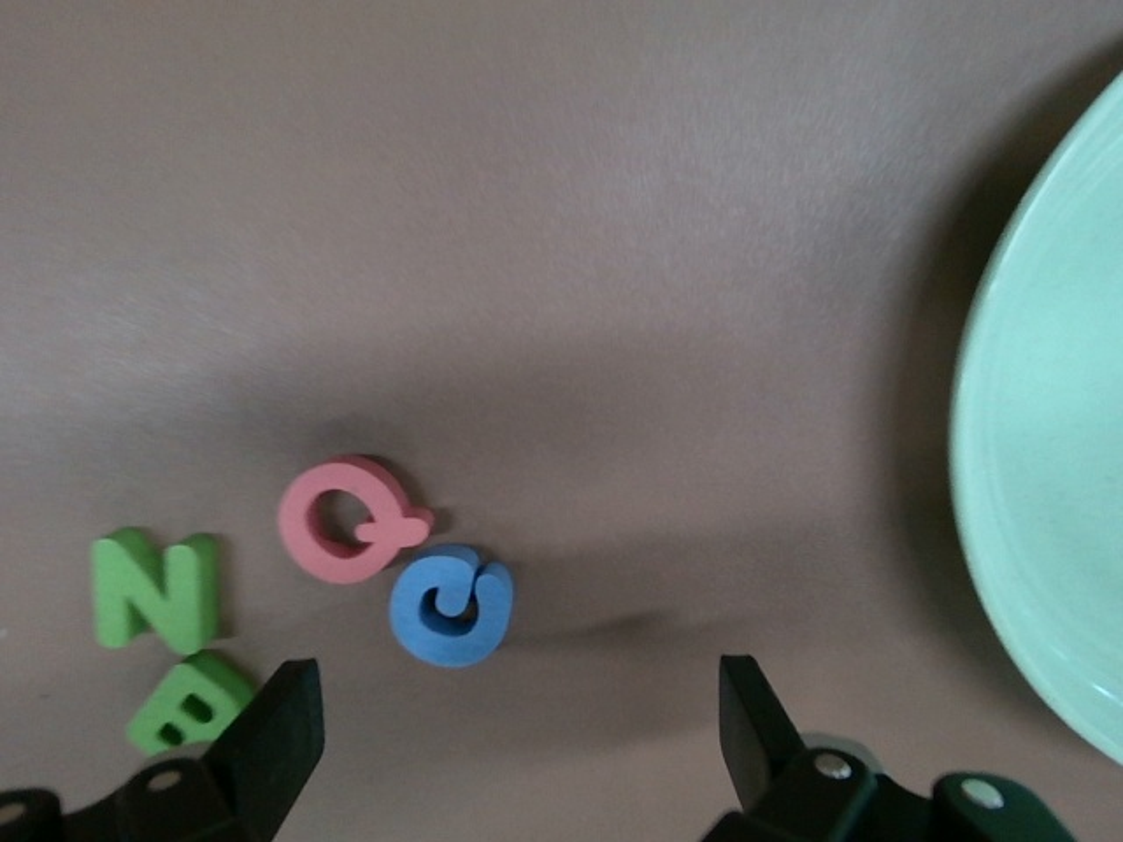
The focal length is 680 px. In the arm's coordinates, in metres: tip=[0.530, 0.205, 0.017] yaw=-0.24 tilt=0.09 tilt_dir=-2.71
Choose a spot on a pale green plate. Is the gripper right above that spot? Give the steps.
Pale green plate: pixel (1051, 525)
Spot straight below the gripper: (530, 628)
Offset right in the picture ≈ 0.132 m
Offset up in the picture ≈ 0.032 m
Picture right, in the arm's axes = (cos(yaw), sin(yaw)) = (cos(-0.24), sin(-0.24)) = (0.971, -0.238)
Picture up, in the arm's axes = (-sin(yaw), cos(yaw)) = (0.238, 0.971)
Move = offset right × picture right + offset up × picture up = 0.132 × (0.971, -0.238) + 0.032 × (0.238, 0.971) = (0.136, 0.000) m
New position = tip + move = (0.530, 0.205) + (0.136, 0.000) = (0.666, 0.205) m
Distance to move = √(0.136² + 0.000²) = 0.136 m
Lined up (within 0.02 m)? 0.136 ≥ 0.02, so no
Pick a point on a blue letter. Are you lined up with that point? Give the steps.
Blue letter: pixel (451, 606)
Spot straight below the gripper: (530, 628)
Offset right in the picture ≈ -0.020 m
Offset up in the picture ≈ 0.010 m
Picture right, in the arm's axes = (cos(yaw), sin(yaw)) = (cos(-0.24), sin(-0.24)) = (0.971, -0.238)
Picture up, in the arm's axes = (-sin(yaw), cos(yaw)) = (0.238, 0.971)
Move = offset right × picture right + offset up × picture up = -0.020 × (0.971, -0.238) + 0.010 × (0.238, 0.971) = (-0.017, 0.014) m
New position = tip + move = (0.530, 0.205) + (-0.017, 0.014) = (0.513, 0.219) m
Distance to move = √((-0.017)² + 0.014²) = 0.022 m
Lined up (within 0.02 m)? 0.022 ≥ 0.02, so no
